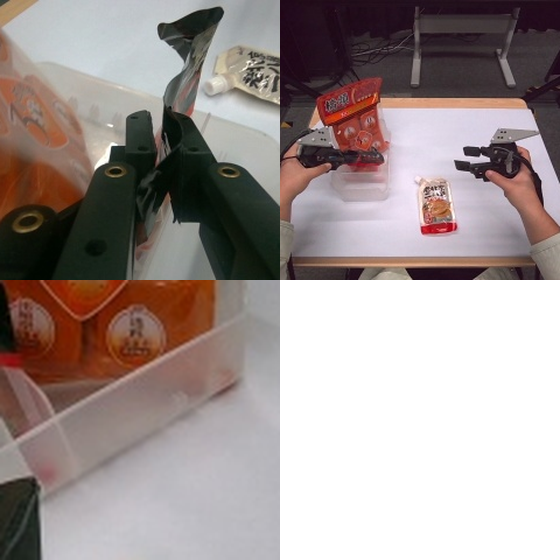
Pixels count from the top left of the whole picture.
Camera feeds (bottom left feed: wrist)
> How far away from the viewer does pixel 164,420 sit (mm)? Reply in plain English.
It's roughly 354 mm from the lens.
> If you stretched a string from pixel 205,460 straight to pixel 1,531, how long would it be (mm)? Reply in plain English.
It comes to 256 mm.
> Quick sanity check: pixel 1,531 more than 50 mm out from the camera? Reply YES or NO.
YES
